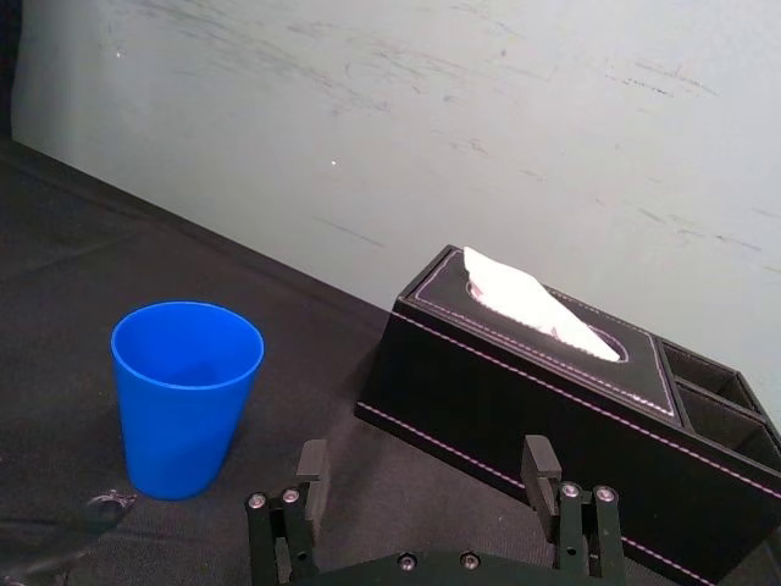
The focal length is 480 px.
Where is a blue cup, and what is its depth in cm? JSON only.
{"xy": [186, 397], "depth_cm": 19.0}
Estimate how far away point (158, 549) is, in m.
0.211
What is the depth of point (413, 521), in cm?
26.7
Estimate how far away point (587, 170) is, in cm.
58.7
